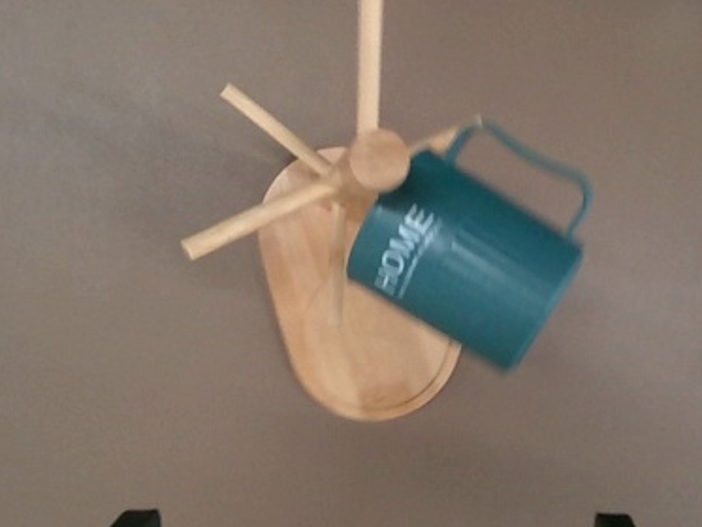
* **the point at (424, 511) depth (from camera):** 60 centimeters
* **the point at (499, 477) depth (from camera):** 61 centimeters
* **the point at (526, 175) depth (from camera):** 60 centimeters
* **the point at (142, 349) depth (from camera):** 57 centimeters
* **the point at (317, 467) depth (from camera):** 59 centimeters
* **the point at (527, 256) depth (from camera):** 33 centimeters
